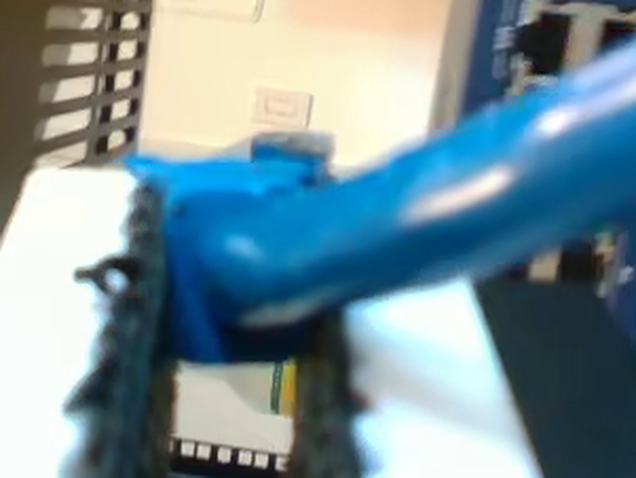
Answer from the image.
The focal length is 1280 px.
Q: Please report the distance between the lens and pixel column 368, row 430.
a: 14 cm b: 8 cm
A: b: 8 cm
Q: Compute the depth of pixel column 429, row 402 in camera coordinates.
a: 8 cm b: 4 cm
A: a: 8 cm
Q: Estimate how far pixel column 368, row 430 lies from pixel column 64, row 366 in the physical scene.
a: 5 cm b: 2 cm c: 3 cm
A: b: 2 cm
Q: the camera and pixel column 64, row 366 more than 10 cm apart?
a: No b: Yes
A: a: No
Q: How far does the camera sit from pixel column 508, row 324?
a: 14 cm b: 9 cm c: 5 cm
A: b: 9 cm
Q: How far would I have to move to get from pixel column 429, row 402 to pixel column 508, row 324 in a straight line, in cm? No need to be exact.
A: 1 cm
